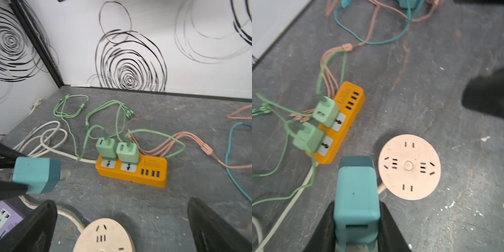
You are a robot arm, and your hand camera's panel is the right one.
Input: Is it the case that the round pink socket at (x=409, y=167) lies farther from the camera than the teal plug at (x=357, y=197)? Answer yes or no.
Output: yes
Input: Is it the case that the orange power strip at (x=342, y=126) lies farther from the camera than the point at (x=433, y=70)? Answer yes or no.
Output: no
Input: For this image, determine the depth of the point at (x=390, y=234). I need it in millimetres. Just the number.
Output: 65
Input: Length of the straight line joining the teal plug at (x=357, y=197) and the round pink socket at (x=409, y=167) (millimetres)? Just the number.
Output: 182
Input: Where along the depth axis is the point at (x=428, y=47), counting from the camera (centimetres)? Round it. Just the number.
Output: 33
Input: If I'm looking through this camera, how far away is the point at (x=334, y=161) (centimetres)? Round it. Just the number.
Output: 28
